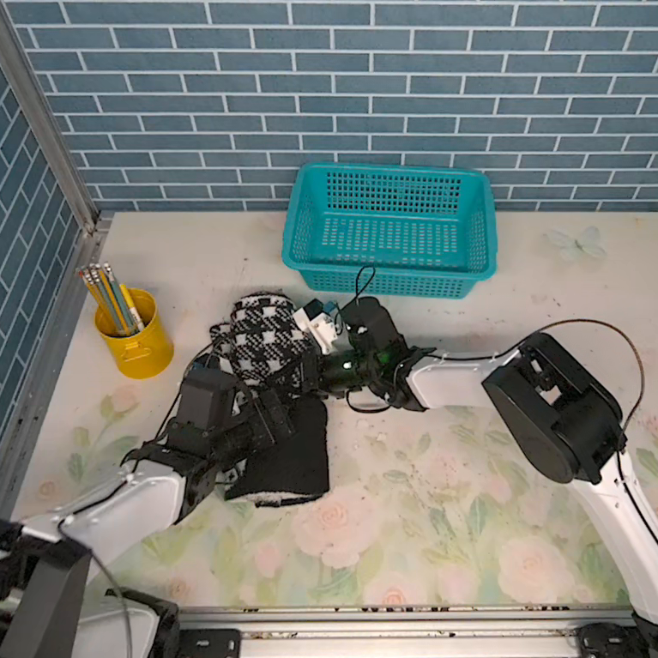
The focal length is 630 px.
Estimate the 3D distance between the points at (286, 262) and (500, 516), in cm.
49.9
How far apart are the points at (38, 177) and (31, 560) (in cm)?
81.4
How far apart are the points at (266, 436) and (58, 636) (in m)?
0.388
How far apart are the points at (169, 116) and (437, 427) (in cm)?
68.7
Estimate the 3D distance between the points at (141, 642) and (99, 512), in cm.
19.7
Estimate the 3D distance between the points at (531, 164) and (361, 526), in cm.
70.5
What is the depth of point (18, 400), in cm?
102.7
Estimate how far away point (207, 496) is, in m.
0.680
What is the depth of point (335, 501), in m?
0.881
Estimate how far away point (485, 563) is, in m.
0.831
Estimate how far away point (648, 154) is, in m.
1.172
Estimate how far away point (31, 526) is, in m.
0.473
